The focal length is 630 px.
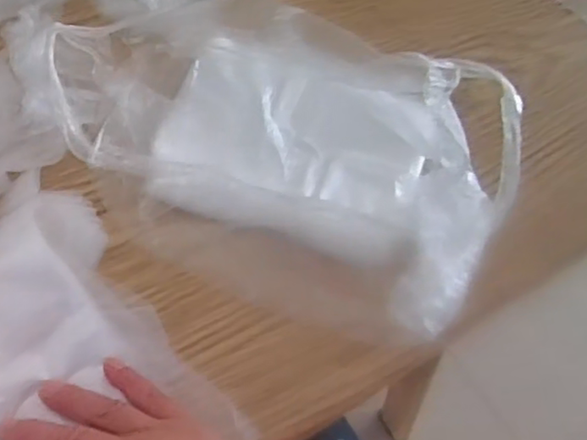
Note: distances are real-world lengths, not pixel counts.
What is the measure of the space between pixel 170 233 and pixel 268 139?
0.091m

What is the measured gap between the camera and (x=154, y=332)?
0.359 meters

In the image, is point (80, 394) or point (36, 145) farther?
point (36, 145)

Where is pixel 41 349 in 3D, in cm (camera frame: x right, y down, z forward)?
(-14.0, 7.1, 34.1)

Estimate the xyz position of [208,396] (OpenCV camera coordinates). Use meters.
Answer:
(-0.047, 0.096, 0.346)

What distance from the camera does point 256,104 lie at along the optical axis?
1.398 ft

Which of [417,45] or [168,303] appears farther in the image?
[417,45]

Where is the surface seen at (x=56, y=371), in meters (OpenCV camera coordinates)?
(-0.131, 0.083, 0.340)

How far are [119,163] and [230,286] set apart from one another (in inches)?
3.85

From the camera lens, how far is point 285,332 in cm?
36.1

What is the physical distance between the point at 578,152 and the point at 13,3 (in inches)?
16.15

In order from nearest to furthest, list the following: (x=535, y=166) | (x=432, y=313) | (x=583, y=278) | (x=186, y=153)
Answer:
1. (x=432, y=313)
2. (x=186, y=153)
3. (x=535, y=166)
4. (x=583, y=278)

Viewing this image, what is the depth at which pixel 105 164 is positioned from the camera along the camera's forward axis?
1.155 ft

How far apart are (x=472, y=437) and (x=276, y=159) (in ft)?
3.028

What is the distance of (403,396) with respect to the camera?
3.444ft

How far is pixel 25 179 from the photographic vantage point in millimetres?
391

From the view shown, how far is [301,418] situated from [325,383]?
2.3 cm

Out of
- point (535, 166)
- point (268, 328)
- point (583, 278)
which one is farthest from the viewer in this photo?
point (583, 278)

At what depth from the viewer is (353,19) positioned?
504mm

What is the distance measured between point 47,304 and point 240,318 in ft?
0.361

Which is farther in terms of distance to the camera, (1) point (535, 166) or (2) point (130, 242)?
(1) point (535, 166)

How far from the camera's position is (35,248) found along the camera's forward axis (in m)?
0.349

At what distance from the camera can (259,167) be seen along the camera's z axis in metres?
0.412
